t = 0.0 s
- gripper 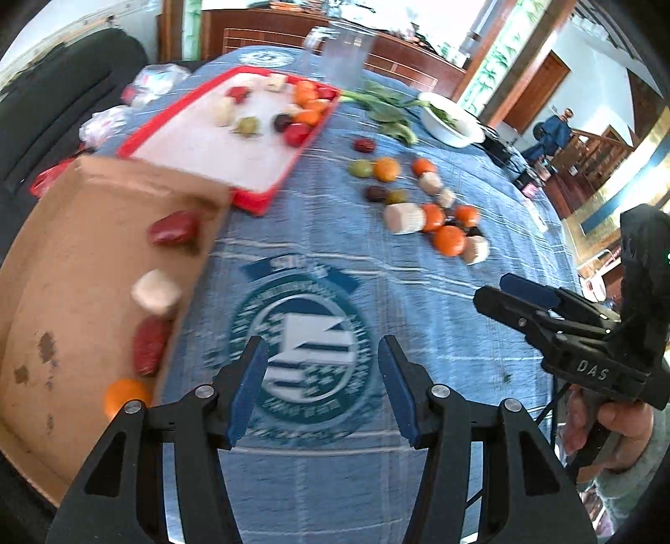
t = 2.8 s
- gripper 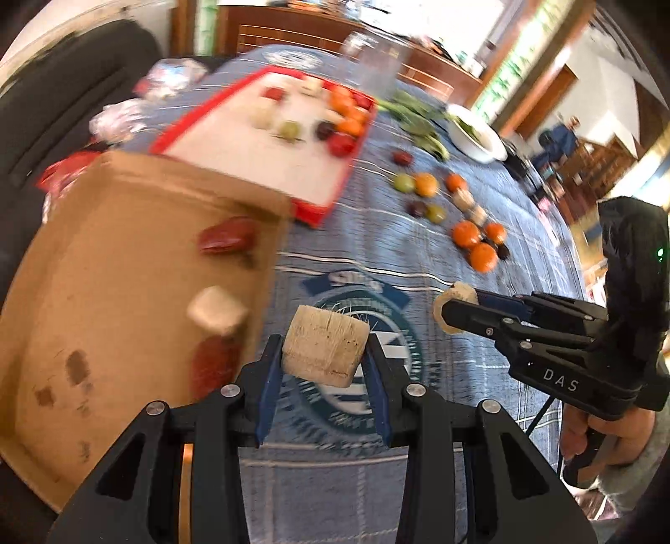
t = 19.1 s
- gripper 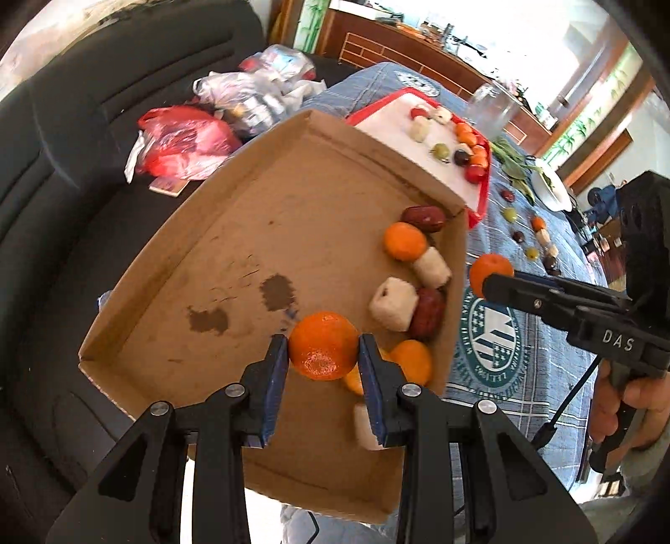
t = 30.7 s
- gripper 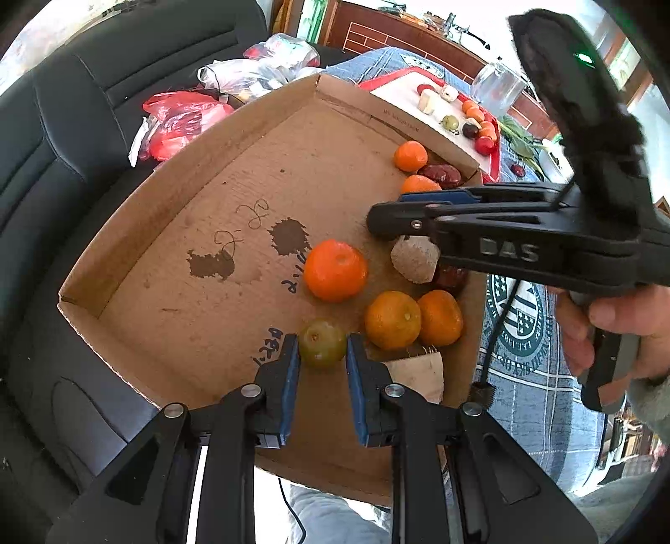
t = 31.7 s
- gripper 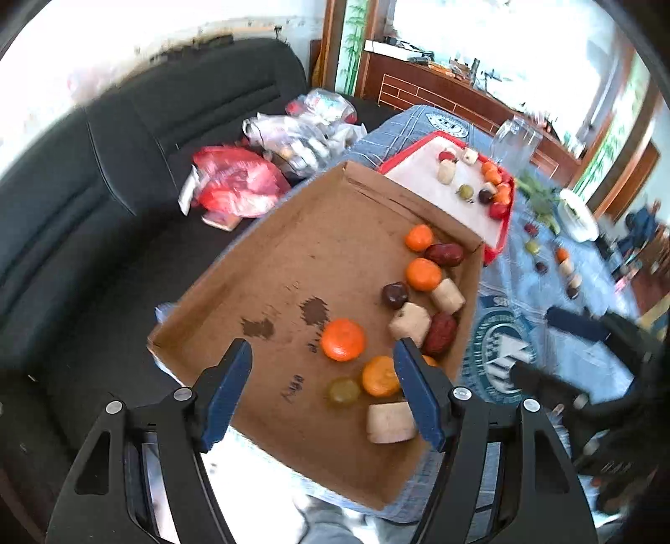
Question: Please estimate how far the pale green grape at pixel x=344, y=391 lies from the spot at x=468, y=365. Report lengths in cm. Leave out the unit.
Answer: 14.0

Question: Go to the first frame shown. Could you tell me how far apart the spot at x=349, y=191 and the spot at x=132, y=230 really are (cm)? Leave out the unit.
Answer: 23.0

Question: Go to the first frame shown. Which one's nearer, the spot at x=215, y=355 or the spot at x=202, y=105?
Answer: spot at x=215, y=355

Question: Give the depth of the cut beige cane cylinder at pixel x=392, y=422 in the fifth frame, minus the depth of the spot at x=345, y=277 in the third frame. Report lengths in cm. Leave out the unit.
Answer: -4.3

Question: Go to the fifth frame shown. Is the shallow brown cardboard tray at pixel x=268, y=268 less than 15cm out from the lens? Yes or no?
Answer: No.

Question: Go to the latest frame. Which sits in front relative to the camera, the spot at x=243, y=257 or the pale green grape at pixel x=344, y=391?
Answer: pale green grape at pixel x=344, y=391

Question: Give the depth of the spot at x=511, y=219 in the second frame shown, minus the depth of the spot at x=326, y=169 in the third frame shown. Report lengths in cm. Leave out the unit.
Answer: 12.1

